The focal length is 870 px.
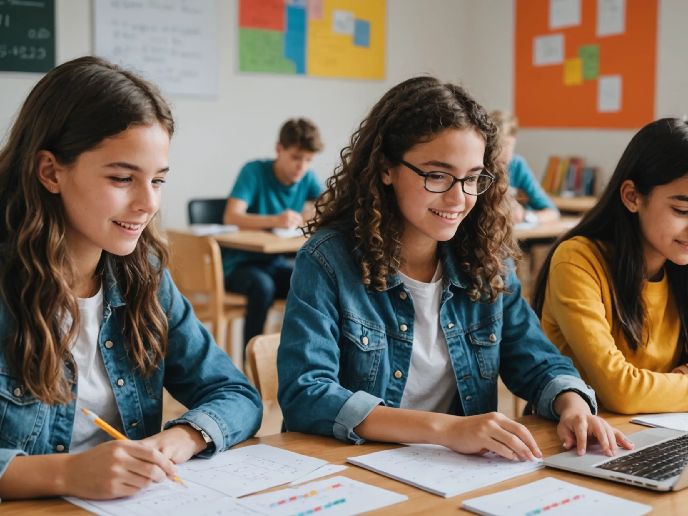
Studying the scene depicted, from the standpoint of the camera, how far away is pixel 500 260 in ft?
5.28

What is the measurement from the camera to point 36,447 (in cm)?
124

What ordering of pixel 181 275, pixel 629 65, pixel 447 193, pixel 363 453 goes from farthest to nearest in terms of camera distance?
1. pixel 629 65
2. pixel 181 275
3. pixel 447 193
4. pixel 363 453

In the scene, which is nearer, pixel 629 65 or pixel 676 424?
pixel 676 424

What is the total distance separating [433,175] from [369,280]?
209mm

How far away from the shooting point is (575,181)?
524cm

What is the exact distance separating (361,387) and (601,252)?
0.62m

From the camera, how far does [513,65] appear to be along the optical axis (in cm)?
567

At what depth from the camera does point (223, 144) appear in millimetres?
4968

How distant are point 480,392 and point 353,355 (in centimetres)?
26

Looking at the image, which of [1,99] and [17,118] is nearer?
[17,118]

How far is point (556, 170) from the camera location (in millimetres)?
5382

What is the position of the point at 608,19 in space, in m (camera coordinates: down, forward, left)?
(-1.38, 5.01, -1.53)

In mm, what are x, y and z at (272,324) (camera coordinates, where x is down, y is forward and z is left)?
(372, 4934, 403)

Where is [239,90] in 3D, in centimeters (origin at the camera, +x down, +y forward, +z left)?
(-95, 500, 59)

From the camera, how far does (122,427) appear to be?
1.34 m

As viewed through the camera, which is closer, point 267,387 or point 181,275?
point 267,387

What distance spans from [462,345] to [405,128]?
396 millimetres

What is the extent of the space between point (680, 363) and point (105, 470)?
1.25 metres

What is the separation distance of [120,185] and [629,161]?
107 centimetres

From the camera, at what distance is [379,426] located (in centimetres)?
128

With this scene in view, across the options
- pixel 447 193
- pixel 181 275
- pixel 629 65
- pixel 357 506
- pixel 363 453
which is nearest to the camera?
pixel 357 506

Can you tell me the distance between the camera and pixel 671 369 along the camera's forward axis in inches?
70.5
